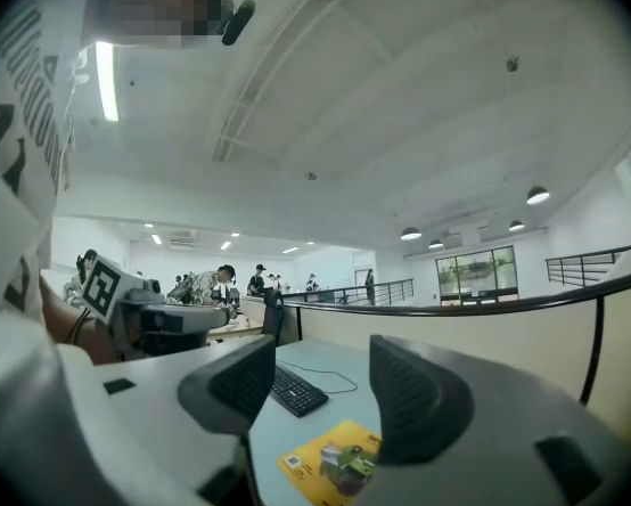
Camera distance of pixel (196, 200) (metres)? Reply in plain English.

The estimated depth of pixel (196, 200) from the camera is 2.50 m.

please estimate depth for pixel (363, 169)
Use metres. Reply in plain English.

Pixel (363, 169) sits 3.52 m from the camera.

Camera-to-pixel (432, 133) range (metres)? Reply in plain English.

The image puts pixel (432, 133) at a depth of 2.42 m.

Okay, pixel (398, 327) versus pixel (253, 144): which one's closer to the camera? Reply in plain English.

Out of pixel (398, 327) and pixel (253, 144), closest to the camera is pixel (398, 327).

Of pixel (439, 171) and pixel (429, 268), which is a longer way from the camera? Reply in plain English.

Measured from the camera, the farther of pixel (439, 171) and pixel (429, 268) is pixel (429, 268).

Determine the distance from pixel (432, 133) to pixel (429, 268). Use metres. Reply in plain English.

The segment joining pixel (432, 133) and pixel (429, 268) has a length of 5.16 m.

